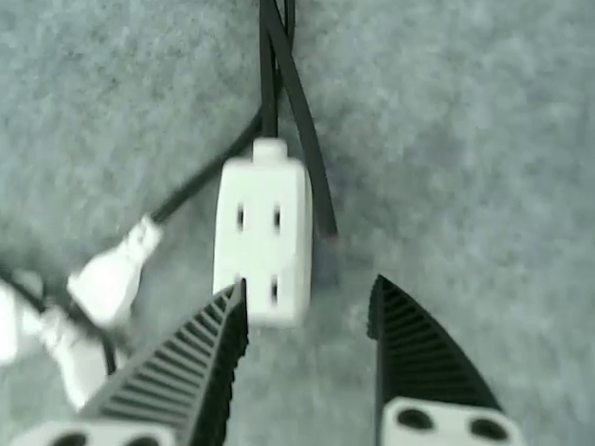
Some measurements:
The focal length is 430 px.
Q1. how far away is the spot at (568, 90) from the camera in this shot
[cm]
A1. 13.4 cm.

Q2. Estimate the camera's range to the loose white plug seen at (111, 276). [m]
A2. 0.156 m.

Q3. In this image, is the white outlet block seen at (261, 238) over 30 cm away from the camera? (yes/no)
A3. No.

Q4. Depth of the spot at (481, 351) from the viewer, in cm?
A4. 13.7 cm.

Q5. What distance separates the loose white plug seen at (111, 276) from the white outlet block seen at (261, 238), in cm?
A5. 6.1 cm.

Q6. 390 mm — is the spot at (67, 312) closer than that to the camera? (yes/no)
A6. Yes.

